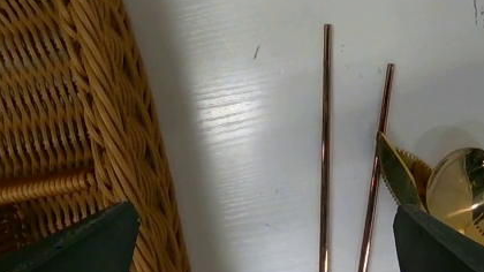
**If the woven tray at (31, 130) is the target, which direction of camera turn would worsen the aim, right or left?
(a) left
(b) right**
b

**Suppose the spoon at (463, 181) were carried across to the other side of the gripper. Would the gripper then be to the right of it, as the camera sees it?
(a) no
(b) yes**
b

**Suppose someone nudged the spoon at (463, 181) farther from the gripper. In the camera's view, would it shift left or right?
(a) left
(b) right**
b

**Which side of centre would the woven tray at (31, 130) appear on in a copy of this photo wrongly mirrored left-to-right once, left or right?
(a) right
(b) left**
a

